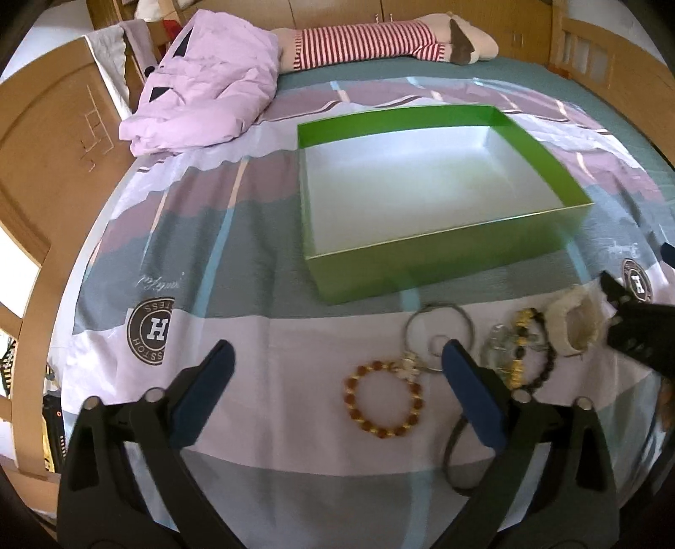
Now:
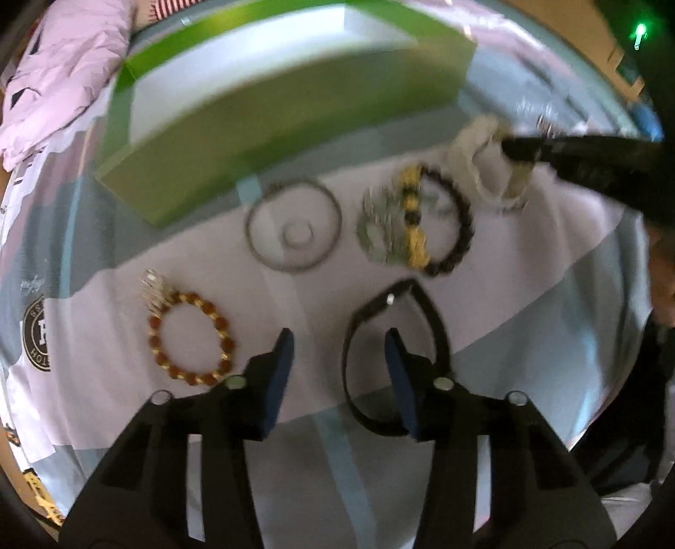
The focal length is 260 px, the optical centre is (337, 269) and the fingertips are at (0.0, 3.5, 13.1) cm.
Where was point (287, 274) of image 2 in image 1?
[428, 374]
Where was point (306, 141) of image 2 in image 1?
[459, 273]
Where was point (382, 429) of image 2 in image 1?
[460, 491]
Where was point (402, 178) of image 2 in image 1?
[518, 321]
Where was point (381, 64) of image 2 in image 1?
[522, 223]
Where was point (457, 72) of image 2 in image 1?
[574, 224]
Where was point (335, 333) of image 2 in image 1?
[450, 421]
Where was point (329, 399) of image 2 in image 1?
[429, 464]
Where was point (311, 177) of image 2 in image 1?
[458, 306]
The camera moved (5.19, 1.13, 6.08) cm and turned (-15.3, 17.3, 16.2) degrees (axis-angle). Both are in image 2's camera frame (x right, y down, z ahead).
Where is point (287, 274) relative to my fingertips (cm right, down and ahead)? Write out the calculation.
Same point in image 1: (428, 374)
Lens distortion: too large to triangulate
Depth ≈ 14.5 cm
Right of the camera = (x - centre x) * depth / focal length = (287 - 337) * 14.5 / 260 = -2.8 cm
Down from the camera = (y - centre y) * depth / focal length = (274 - 269) * 14.5 / 260 = 0.3 cm
From the fingertips = (right, down, depth) - fingertips = (-2.8, 0.3, 14.5) - (0.0, 3.5, 13.1) = (-2.8, -3.2, 1.4) cm
Would closing now pinch that exact spot? no
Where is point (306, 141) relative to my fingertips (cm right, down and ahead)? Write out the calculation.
Same point in image 1: (459, 273)
Lens distortion: too large to triangulate
Depth ≈ 16.2 cm
Right of the camera ≈ -2.1 cm
Down from the camera ≈ -8.7 cm
From the fingertips = (right, down, depth) - fingertips = (-2.1, -8.7, 16.2) - (0.0, 3.5, 13.1) = (-2.1, -12.2, 3.1) cm
Would closing now pinch that exact spot? no
